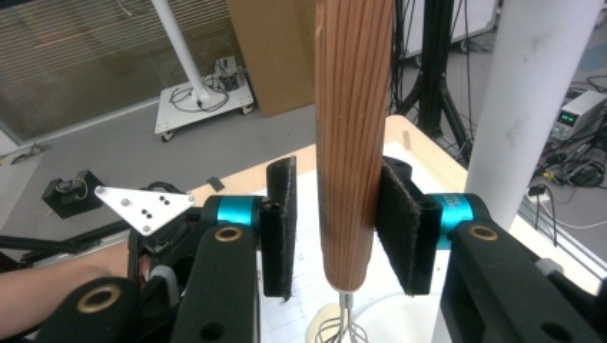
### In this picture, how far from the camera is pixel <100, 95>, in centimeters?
It's roughly 234.6 centimeters from the lens.

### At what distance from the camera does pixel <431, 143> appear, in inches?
Looks like 24.9 inches.

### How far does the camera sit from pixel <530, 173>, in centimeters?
Approximately 9.7 centimeters.

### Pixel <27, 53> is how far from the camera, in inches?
About 81.0 inches.

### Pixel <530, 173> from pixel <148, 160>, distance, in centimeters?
roughly 208.1 centimeters

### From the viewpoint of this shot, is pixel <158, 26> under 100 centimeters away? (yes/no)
No

